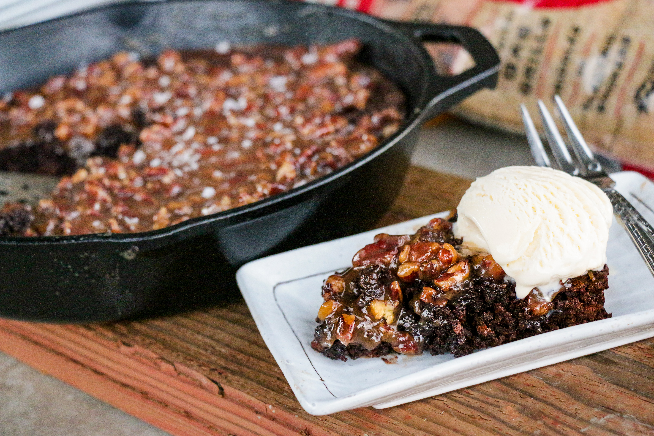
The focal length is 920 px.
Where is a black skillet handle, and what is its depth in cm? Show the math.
Location: (460, 81)
Edge pixels: (430, 23), (472, 93)
Span in pixels = √((472 − 430)² + (93 − 23)²) = 82 px
True span ≈ 3.8 cm
Depth = focal length × true span ÷ span in pixels = 920 × 3.8 ÷ 82 = 42.6 cm
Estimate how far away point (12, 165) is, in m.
0.49
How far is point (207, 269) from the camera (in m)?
0.37
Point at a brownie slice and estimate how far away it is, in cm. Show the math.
Location: (439, 299)
Edge pixels: (324, 302), (601, 297)
Span in pixels = √((601 − 324)² + (302 − 297)²) = 277 px
True span ≈ 10.2 cm
Depth = focal length × true span ÷ span in pixels = 920 × 10.2 ÷ 277 = 33.9 cm
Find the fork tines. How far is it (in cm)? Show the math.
Location: (559, 142)
Edge pixels: (523, 104), (592, 175)
Span in pixels = √((592 − 523)² + (175 − 104)²) = 99 px
True span ≈ 4.5 cm
Depth = focal length × true span ÷ span in pixels = 920 × 4.5 ÷ 99 = 41.8 cm
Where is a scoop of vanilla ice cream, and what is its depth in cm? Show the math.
Location: (537, 225)
Edge pixels: (458, 205), (606, 242)
Span in pixels = √((606 − 458)² + (242 − 205)²) = 153 px
True span ≈ 5.6 cm
Depth = focal length × true span ÷ span in pixels = 920 × 5.6 ÷ 153 = 33.7 cm
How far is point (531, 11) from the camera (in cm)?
54.7
